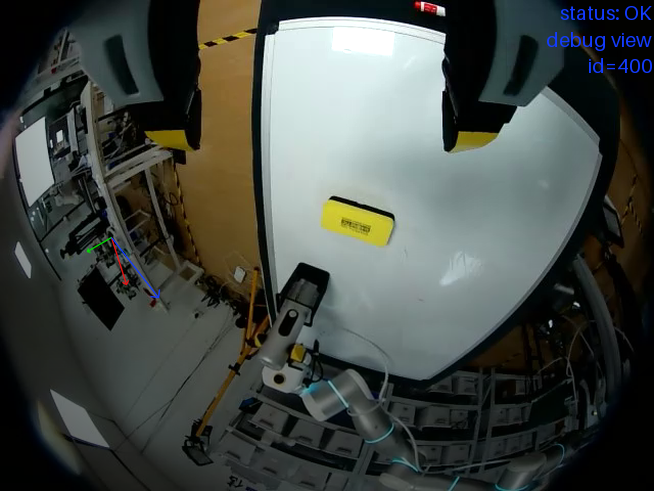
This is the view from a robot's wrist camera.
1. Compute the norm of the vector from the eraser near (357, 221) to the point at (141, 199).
approx. 3.2m
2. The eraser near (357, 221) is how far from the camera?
approx. 0.3m
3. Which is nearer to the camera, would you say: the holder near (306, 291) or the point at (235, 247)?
the holder near (306, 291)
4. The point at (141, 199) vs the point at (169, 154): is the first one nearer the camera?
no
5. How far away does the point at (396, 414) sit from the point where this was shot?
approx. 1.4m
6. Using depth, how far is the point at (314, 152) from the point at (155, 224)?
approx. 2.8m
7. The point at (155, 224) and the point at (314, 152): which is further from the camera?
the point at (155, 224)
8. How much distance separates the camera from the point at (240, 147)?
approx. 1.2m
